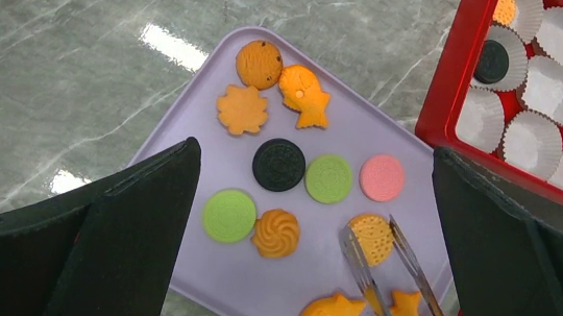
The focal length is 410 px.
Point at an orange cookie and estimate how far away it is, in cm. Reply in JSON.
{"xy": [260, 65], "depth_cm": 35.6}
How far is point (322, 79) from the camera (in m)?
0.379
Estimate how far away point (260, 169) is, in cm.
34.6
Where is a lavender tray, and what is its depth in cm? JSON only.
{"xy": [262, 294], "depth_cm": 35.0}
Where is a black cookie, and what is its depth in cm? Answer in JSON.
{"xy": [277, 166], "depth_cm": 35.1}
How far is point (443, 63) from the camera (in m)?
0.410
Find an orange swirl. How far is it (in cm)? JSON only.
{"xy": [275, 237], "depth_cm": 34.6}
